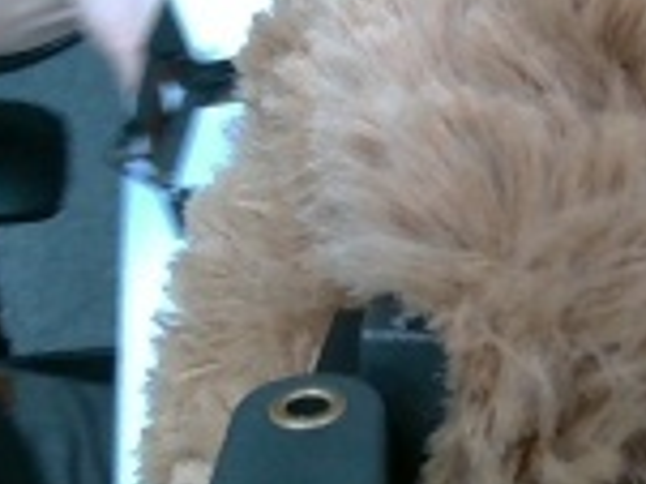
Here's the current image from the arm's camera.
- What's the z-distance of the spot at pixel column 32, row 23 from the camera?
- That's 50.9 cm.
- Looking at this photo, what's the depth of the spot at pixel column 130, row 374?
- Its depth is about 60.8 cm.
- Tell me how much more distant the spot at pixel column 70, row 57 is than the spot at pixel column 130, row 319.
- Looks like 92.6 cm.
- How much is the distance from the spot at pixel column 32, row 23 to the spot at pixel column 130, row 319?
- About 20.0 cm, straight-line.
